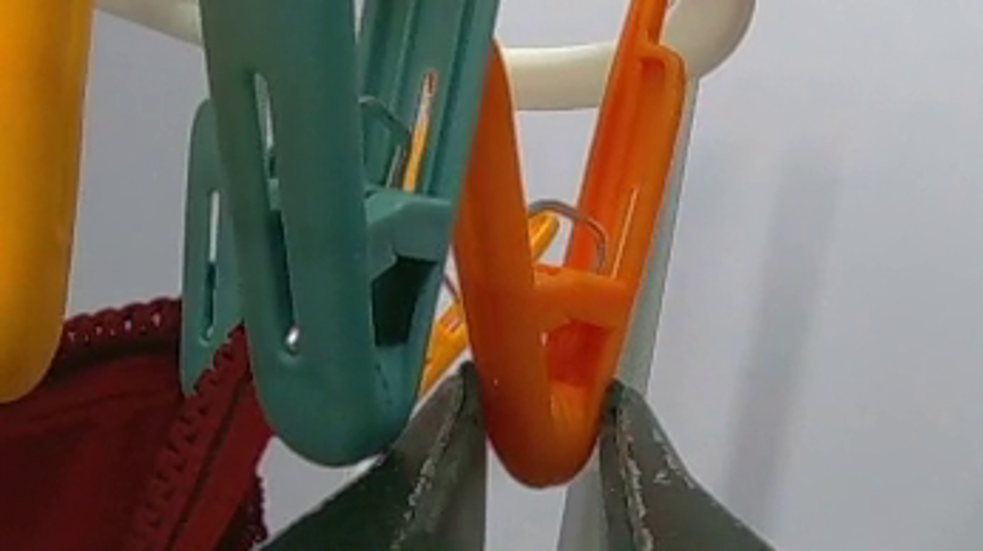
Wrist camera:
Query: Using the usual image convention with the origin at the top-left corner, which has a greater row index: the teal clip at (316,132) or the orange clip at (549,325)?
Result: the orange clip
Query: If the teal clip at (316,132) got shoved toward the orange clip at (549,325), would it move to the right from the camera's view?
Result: yes
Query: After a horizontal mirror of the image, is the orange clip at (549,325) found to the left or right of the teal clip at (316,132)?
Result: left
